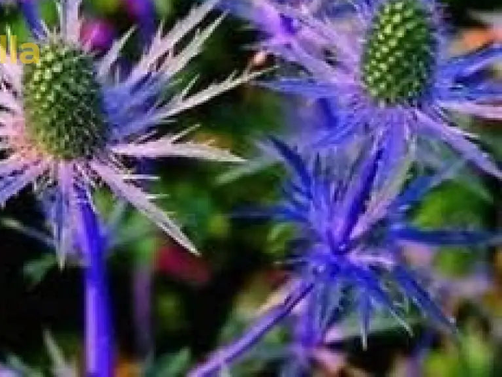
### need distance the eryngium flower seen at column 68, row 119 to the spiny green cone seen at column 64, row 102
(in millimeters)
4 millimeters.

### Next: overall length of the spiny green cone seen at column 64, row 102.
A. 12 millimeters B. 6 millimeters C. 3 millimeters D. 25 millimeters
D

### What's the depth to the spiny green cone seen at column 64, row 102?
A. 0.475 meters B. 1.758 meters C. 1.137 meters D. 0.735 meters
A

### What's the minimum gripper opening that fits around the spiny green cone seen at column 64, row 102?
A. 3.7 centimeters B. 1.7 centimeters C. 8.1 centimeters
B

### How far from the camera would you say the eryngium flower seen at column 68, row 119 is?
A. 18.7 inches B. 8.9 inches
A

